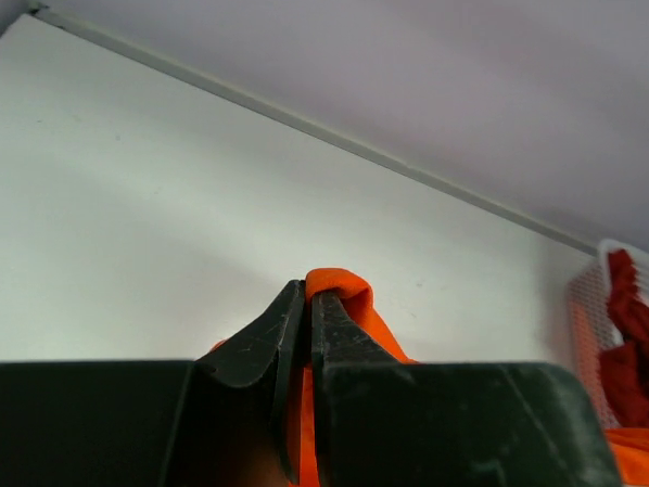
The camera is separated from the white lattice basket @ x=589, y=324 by 66.3 cm.
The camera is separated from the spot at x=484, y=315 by 65.8 cm.
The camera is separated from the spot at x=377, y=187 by 68.6 cm.
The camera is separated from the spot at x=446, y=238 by 69.7 cm.
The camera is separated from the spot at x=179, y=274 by 50.4 cm.
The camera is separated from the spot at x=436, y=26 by 54.1 cm.
